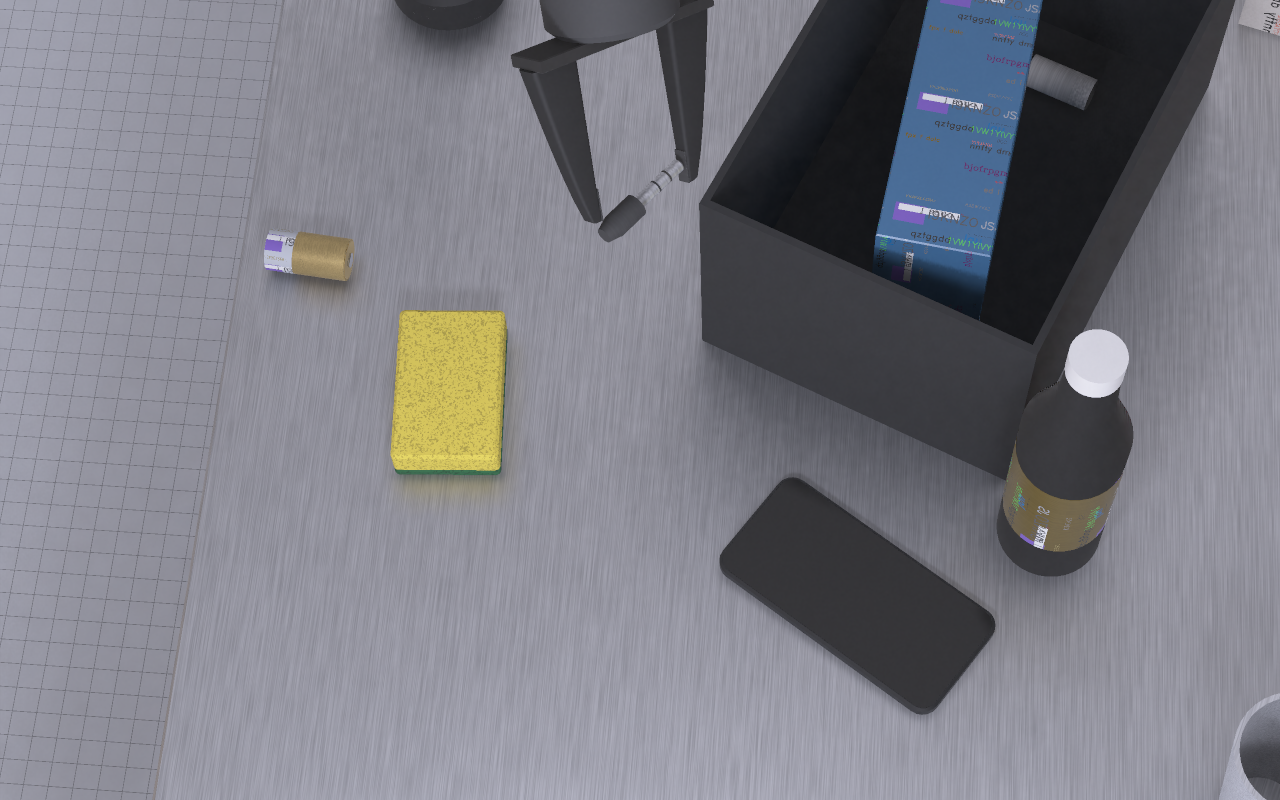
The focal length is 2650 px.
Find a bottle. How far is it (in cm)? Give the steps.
Location: (1068, 461)
Edge pixels: (1017, 434), (1123, 469)
Apparent size = sqrt((1123 - 1017)^2 + (469 - 434)^2) = 112 px
True size: about 5.8 cm
Depth = focal length * true size / apparent size = 2650 * 5.8 / 112 = 137.2 cm
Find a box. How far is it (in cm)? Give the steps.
Location: (956, 149)
Edge pixels: (898, 137), (1011, 160)
Apparent size = sqrt((1011 - 898)^2 + (160 - 137)^2) = 115 px
True size: about 6.3 cm
Depth = focal length * true size / apparent size = 2650 * 6.3 / 115 = 145.2 cm
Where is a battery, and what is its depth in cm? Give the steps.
Location: (309, 254)
Edge pixels: (265, 248), (353, 260)
Apparent size = sqrt((353 - 265)^2 + (260 - 248)^2) = 89 px
True size: about 5.4 cm
Depth = focal length * true size / apparent size = 2650 * 5.4 / 89 = 160.8 cm
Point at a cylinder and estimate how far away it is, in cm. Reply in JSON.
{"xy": [1061, 82], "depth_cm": 163.3}
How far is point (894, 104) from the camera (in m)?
1.652
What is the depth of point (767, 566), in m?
1.521
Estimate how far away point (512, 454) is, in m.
1.565
